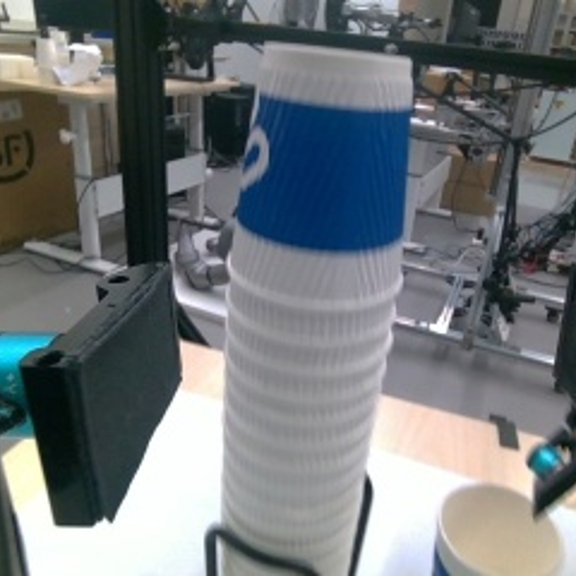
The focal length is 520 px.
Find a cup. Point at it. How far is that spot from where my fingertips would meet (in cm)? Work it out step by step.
Where the fingertips would meet: at (366, 321), depth ≈ 11.4 cm
Cup: at (493, 541), depth ≈ 33.9 cm
Forward = object depth - fingertip depth = 33.9 - 11.4 = 22.5 cm
Right of the fingertips ≈ 10.2 cm
Down from the fingertips ≈ 15.9 cm
Straight-line distance = √(forward² + right² + down²) = √(22.5² + 10.2² + 15.9²) = 29.4 cm
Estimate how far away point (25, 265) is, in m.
2.167
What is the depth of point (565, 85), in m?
0.869
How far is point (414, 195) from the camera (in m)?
2.655
